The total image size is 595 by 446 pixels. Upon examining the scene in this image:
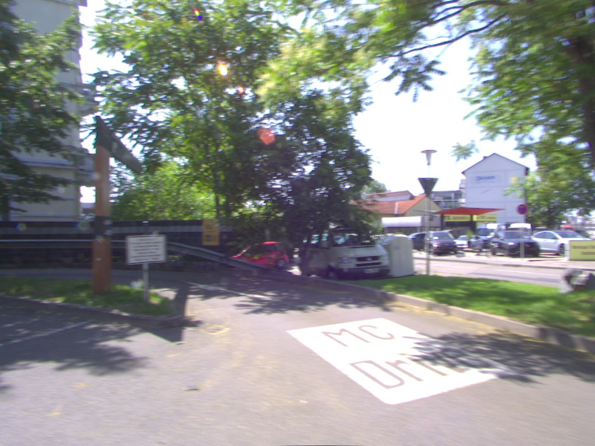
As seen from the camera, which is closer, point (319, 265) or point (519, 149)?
point (519, 149)

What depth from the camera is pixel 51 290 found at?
7313 mm

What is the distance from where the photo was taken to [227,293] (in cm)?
809

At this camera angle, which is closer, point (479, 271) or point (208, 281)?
point (208, 281)

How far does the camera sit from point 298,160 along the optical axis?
10.4 meters

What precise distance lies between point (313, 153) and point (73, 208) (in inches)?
481

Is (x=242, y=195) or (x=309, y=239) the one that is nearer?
(x=309, y=239)

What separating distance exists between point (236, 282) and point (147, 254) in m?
3.50

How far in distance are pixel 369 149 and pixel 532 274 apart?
8.88 m

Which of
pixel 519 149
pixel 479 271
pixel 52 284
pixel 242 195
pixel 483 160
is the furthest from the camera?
pixel 483 160

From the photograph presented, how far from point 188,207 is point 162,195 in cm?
149

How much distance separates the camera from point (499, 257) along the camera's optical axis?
22.5m

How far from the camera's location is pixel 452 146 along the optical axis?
10.9m

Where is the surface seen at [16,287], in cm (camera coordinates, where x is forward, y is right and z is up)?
(754, -550, -122)

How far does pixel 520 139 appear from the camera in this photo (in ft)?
32.9

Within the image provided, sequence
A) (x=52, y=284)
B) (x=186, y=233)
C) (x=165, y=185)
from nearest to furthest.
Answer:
1. (x=52, y=284)
2. (x=186, y=233)
3. (x=165, y=185)

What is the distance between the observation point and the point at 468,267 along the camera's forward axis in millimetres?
17841

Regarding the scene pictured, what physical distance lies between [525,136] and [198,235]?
10370 millimetres

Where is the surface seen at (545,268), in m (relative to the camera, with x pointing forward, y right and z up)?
(17.42, 12.40, -2.20)

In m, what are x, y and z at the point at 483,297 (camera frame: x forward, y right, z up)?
(6.52, 3.44, -1.32)

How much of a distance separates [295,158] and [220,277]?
12.5ft

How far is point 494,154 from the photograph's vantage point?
65215mm

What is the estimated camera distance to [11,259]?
40.9ft
